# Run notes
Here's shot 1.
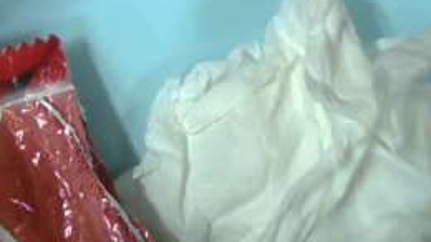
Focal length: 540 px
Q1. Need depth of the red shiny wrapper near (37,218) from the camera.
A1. Roughly 12.3 centimetres

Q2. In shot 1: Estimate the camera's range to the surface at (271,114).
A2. Roughly 11.9 centimetres

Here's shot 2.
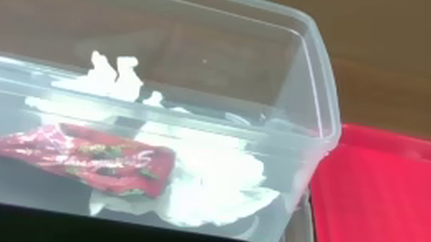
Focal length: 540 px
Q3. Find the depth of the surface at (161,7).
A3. Roughly 42.2 centimetres

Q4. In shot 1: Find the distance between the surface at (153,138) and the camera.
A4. Roughly 12.6 centimetres

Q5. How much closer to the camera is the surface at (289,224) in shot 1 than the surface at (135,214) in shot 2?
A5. 19.5 centimetres

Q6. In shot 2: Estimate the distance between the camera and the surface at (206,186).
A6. Roughly 29.6 centimetres

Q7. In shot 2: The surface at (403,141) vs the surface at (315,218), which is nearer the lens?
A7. The surface at (315,218)

